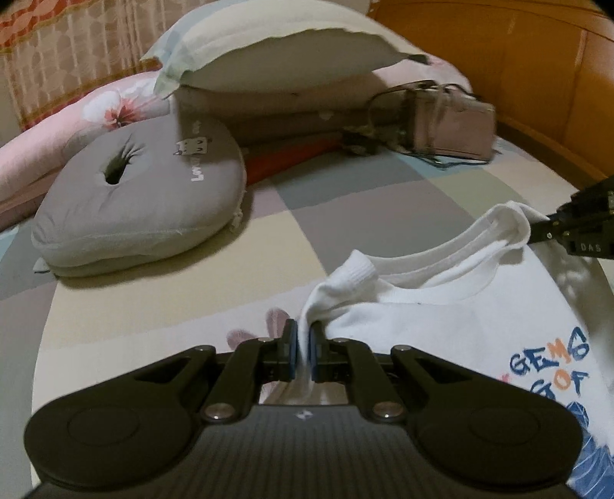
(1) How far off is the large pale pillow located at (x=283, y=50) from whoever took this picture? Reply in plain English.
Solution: Maybe 11.9 in.
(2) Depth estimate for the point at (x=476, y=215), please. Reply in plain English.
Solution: Somewhere near 14.1 in.
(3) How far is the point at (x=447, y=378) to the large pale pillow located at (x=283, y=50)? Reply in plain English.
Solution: Close to 15.4 in.
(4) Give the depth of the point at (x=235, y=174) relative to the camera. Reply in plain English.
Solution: It's about 13.5 in away.
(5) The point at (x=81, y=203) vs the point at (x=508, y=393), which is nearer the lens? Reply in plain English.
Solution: Pretty sure it's the point at (x=508, y=393).
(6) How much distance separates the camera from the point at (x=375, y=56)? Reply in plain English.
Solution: 14.6 in, roughly.
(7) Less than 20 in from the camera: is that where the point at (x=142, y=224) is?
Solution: yes
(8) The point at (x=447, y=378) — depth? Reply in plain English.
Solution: Roughly 3.0 in.
